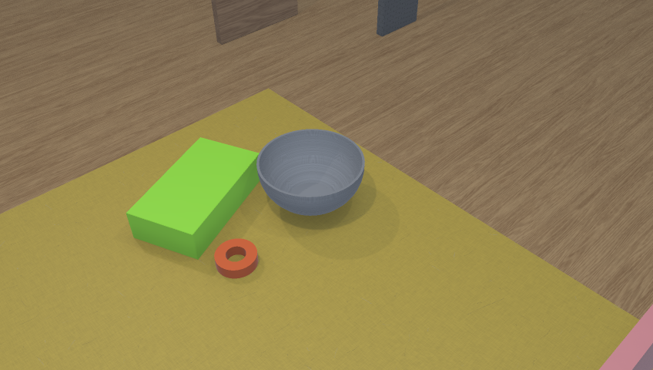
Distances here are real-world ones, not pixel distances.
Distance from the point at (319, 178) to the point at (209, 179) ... 19.8 centimetres
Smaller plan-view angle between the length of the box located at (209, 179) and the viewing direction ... 23°
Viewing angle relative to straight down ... 49°
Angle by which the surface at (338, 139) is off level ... 84°
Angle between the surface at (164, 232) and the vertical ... 0°
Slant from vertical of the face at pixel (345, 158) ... 23°
